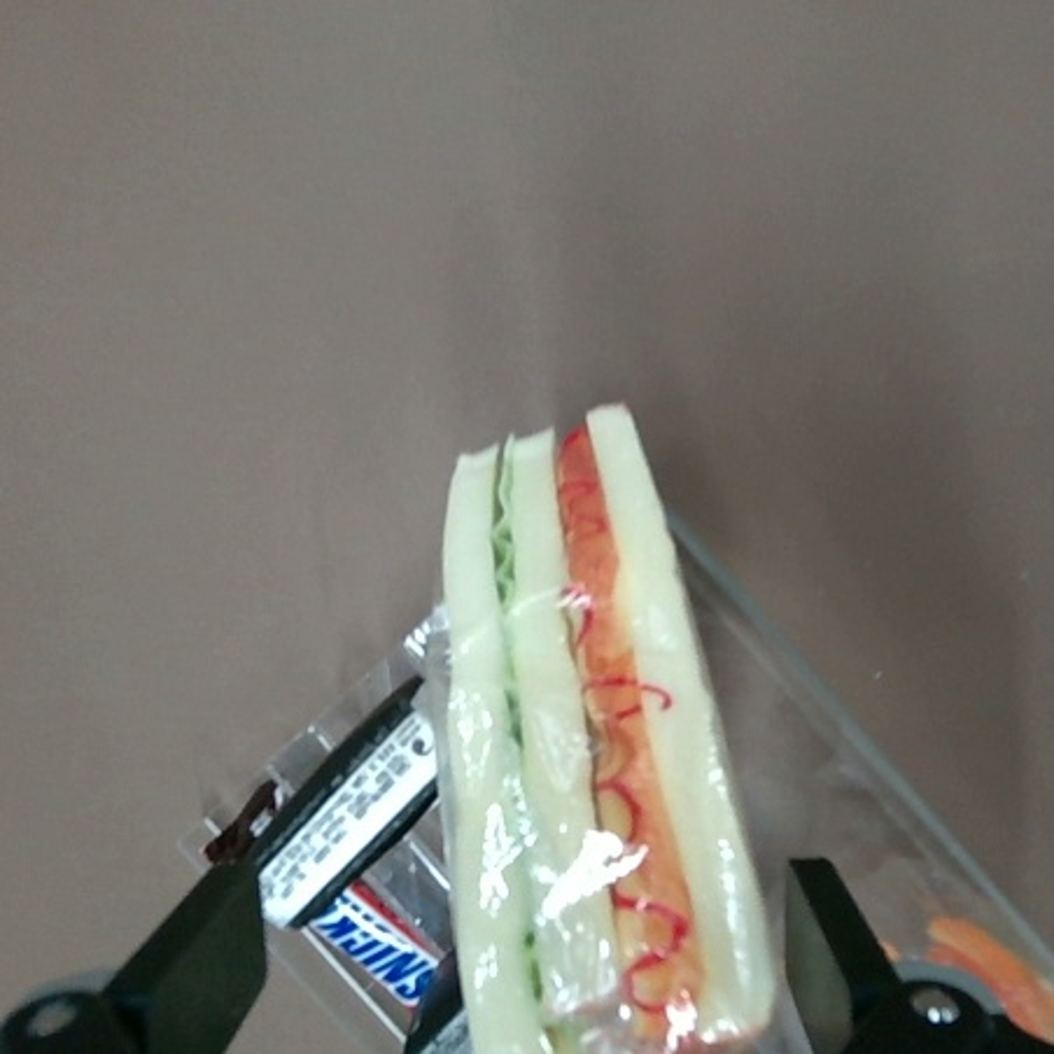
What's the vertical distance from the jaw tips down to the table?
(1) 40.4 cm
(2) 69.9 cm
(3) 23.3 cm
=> (3) 23.3 cm
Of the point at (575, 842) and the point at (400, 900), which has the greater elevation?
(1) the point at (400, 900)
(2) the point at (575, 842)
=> (2) the point at (575, 842)
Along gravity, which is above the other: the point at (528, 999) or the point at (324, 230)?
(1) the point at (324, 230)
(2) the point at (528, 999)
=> (2) the point at (528, 999)
